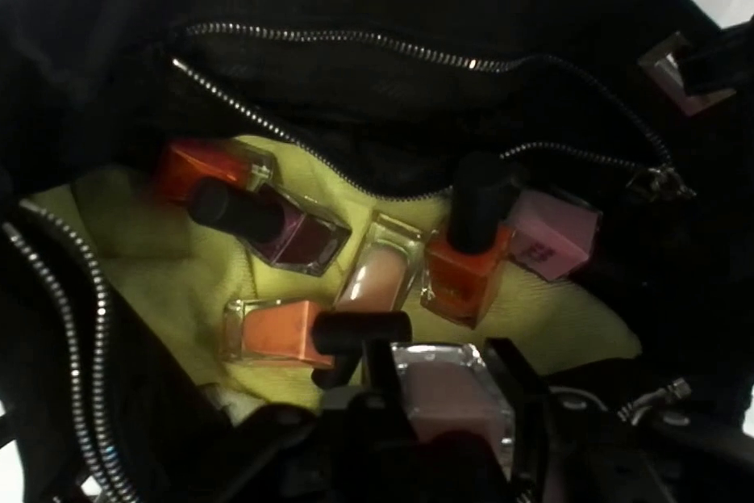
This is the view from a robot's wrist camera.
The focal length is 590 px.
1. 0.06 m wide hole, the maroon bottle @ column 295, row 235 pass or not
yes
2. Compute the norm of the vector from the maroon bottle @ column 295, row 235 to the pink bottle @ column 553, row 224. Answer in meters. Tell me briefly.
The distance is about 0.101 m.
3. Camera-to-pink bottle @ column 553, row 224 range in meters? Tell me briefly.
Maybe 0.231 m.
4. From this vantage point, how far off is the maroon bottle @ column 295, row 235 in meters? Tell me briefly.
Close to 0.227 m.
